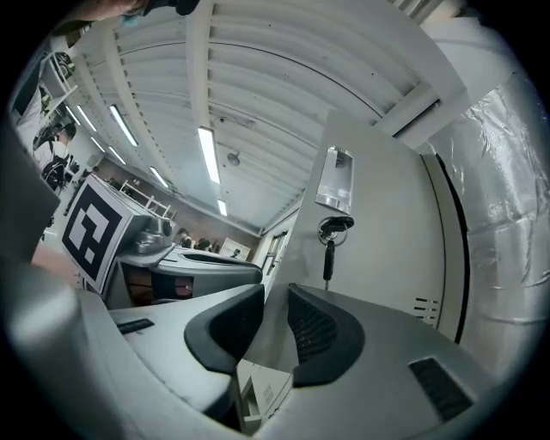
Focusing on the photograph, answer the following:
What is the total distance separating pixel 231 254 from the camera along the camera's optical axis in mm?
4545

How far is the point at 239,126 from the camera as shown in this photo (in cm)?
143.8

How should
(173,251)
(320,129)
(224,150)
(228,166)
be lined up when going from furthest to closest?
(228,166) → (224,150) → (320,129) → (173,251)

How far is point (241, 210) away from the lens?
4.039m

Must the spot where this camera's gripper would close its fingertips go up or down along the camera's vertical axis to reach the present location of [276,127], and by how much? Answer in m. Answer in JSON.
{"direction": "up", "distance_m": 1.114}

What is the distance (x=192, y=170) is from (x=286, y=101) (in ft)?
9.330

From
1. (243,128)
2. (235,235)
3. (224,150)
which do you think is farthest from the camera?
(235,235)

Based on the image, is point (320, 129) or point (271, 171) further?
point (271, 171)

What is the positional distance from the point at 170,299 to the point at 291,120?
159.8 centimetres

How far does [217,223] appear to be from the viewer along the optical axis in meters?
4.720

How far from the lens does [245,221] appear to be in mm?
4881

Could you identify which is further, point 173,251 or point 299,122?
point 299,122

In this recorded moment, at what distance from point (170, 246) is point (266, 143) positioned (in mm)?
1781

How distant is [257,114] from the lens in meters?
1.229

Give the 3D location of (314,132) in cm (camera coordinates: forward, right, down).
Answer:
(123.0, 42.3, -94.4)

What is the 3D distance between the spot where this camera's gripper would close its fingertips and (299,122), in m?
1.545

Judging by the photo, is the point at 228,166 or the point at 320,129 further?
the point at 228,166

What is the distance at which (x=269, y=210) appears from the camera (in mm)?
3399

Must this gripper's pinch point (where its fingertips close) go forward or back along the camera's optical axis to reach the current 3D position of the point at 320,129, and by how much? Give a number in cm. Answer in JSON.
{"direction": "forward", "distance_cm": 105.8}

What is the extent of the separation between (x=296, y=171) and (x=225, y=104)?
51.33 inches

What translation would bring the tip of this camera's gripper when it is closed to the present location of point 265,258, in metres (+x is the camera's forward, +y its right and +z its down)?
(3.984, -0.320, 1.204)

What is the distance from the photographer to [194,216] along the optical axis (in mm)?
4508

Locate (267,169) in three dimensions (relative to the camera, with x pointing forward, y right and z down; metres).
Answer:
(2.041, -0.123, -0.814)

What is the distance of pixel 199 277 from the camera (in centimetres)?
8.8

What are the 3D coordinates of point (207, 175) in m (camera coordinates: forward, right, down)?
(2.845, -1.635, -1.058)

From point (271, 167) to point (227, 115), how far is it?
97.0 centimetres

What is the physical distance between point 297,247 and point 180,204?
18.905 ft
